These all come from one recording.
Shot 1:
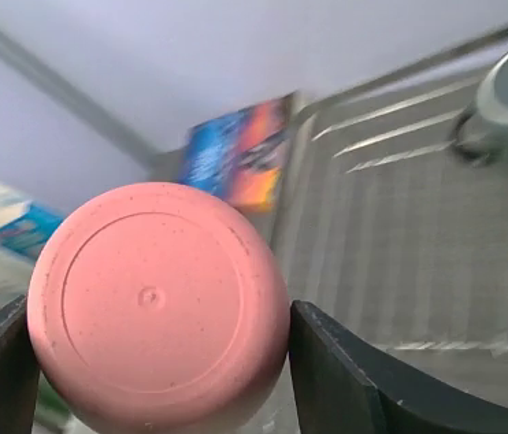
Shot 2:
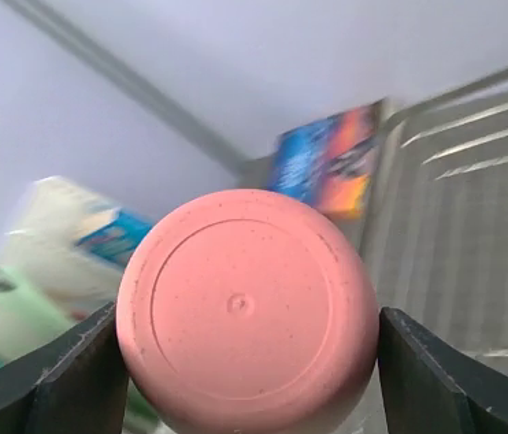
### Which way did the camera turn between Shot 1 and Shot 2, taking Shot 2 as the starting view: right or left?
right

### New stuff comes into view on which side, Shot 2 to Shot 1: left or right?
right

